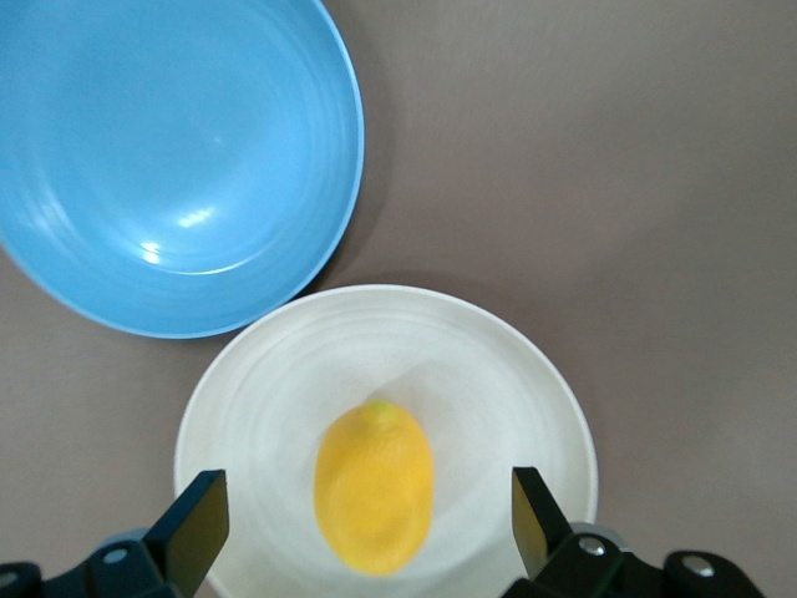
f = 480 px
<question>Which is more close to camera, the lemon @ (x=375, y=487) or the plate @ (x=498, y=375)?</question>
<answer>Looks like the lemon.</answer>
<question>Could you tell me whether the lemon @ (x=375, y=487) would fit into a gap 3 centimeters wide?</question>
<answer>No.</answer>
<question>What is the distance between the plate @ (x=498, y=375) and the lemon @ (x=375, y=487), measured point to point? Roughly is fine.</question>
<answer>Looks like 9 centimeters.</answer>
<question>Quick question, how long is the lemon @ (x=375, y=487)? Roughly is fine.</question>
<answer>8 centimeters end to end.</answer>
